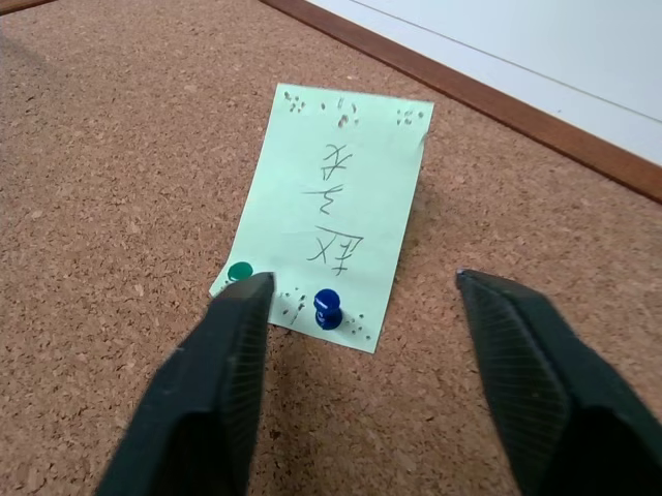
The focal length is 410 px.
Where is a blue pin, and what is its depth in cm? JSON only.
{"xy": [327, 300], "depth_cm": 10.5}
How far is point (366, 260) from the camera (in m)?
0.121
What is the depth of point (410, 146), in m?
0.117
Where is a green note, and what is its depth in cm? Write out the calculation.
Position in the image: (325, 216)
Endpoints: (291, 328), (349, 92)
Apparent size = sqrt((349 - 291)^2 + (328 - 92)^2) = 243 px
Real size: about 7.1 cm
Distance from the camera = focal length * real size / apparent size = 410 * 7.1 / 243 = 12.0 cm
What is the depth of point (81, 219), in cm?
13.7
